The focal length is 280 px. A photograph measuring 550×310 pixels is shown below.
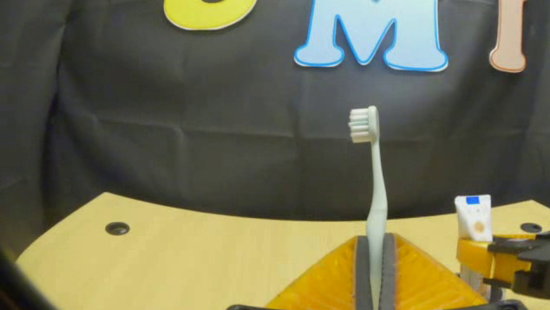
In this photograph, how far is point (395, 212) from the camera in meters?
0.738

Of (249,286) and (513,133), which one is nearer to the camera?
(249,286)

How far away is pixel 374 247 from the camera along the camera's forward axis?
0.382ft

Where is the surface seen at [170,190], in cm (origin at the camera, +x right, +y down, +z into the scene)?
(-32.7, 12.9, 80.7)

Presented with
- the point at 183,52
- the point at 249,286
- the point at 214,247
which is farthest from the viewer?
the point at 183,52

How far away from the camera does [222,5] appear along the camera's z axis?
66.7 centimetres

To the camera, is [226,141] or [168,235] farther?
[226,141]

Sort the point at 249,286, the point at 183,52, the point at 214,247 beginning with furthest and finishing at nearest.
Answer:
the point at 183,52
the point at 214,247
the point at 249,286

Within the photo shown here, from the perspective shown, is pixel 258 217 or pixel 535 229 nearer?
pixel 535 229

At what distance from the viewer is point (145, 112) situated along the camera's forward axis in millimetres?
752

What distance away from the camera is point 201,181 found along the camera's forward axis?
78.9 centimetres

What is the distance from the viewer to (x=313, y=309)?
77 millimetres

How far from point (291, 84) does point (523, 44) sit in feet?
2.415

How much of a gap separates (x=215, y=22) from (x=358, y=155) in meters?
0.573

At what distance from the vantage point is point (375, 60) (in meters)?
0.643

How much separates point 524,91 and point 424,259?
86.2cm

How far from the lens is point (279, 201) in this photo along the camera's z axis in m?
0.789

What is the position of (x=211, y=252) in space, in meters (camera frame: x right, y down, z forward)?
(-0.147, 0.226, 0.541)

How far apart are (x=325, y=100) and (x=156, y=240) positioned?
0.572 meters

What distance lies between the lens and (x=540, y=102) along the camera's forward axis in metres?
0.558

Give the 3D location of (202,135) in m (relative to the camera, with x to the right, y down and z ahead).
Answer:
(-0.203, -0.054, 0.751)

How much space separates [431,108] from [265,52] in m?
0.478

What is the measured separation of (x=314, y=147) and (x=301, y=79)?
0.667 ft
